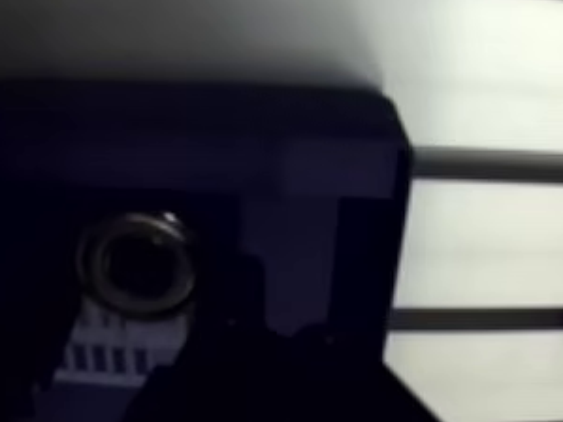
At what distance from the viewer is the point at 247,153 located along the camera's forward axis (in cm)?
14.7

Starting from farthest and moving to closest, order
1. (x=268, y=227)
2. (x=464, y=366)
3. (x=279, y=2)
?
(x=464, y=366)
(x=268, y=227)
(x=279, y=2)

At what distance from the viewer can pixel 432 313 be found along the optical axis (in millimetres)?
209

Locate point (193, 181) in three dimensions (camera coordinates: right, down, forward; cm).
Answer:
(-1.8, -0.6, 14.8)

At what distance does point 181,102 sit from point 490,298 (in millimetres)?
105

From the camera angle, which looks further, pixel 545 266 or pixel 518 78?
pixel 545 266

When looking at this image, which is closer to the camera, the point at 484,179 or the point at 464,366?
the point at 484,179

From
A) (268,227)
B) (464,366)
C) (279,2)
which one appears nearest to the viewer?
(279,2)

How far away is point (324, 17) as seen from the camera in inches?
6.35

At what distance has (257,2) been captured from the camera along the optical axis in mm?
159

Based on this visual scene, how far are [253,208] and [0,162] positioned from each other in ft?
0.21

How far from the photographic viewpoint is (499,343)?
0.689 feet

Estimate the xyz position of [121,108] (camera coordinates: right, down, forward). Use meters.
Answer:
(-0.035, -0.022, 0.155)

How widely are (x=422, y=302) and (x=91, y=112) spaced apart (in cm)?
10.6

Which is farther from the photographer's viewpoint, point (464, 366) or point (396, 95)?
point (464, 366)

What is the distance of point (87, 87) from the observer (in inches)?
6.48

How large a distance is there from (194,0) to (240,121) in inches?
1.25

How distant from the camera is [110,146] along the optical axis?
14.5cm

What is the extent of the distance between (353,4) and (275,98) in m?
0.03

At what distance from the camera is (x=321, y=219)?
179mm

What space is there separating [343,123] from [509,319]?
0.311ft

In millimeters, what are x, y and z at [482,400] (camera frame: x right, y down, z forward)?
(65, 61, 222)

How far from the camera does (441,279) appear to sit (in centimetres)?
19.7
